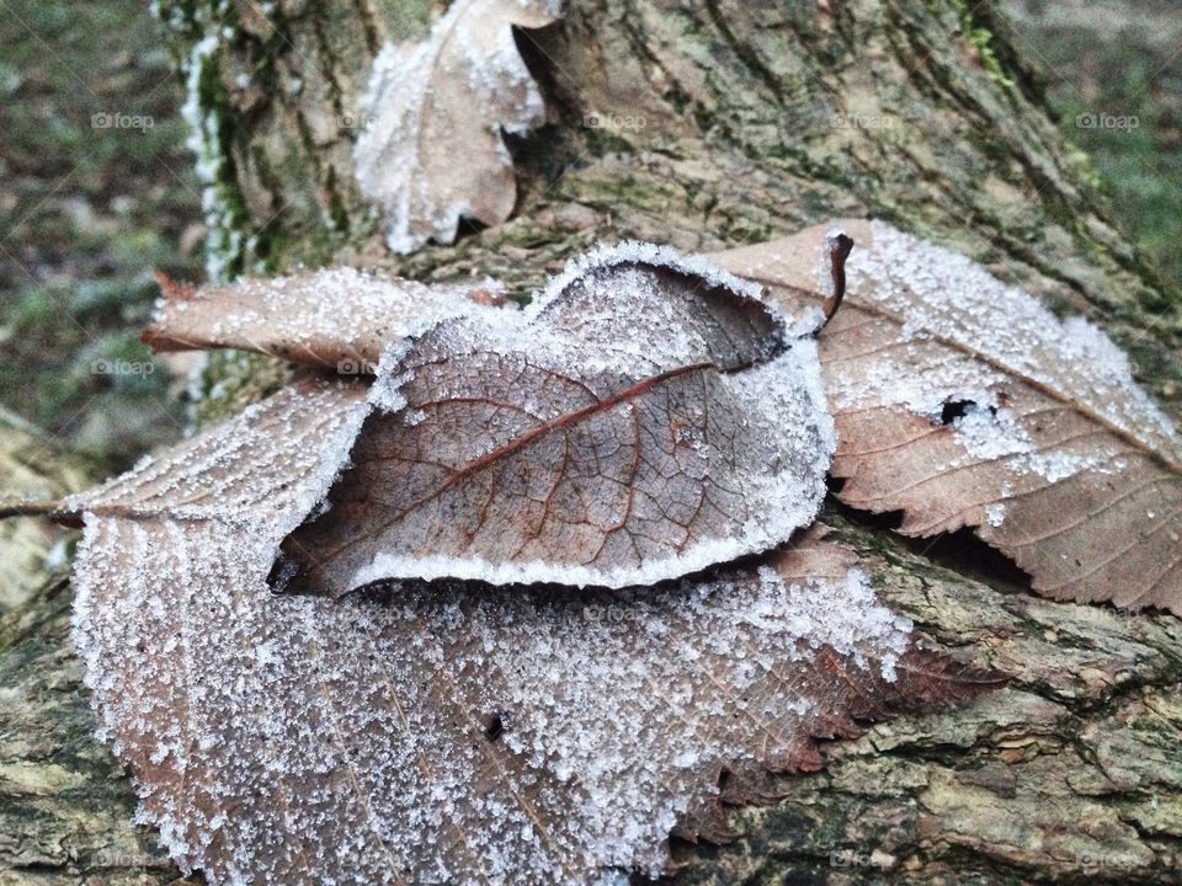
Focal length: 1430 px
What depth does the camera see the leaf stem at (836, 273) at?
Roughly 163 mm
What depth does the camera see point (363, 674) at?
Roughly 145 mm
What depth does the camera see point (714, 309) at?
Roughly 159 mm
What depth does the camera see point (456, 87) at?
Roughly 207 mm
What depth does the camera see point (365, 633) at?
Roughly 146 mm
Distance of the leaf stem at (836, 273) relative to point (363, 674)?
Roughly 69 mm
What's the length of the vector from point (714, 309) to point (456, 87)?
Roughly 69 mm
